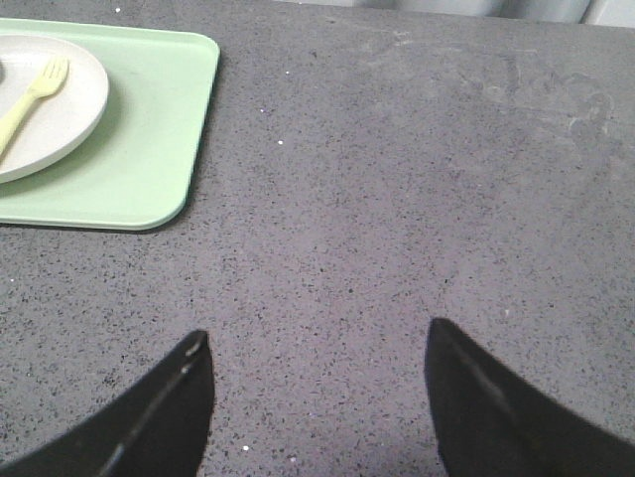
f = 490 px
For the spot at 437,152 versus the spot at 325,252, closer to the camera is the spot at 325,252.
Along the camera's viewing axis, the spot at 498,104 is 509 mm out.
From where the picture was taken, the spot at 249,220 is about 389 mm away.
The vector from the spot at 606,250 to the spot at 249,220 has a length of 288 mm.
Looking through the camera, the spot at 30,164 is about 376 mm away.
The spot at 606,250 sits 397 mm from the camera.
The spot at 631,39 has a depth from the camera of 617 mm.
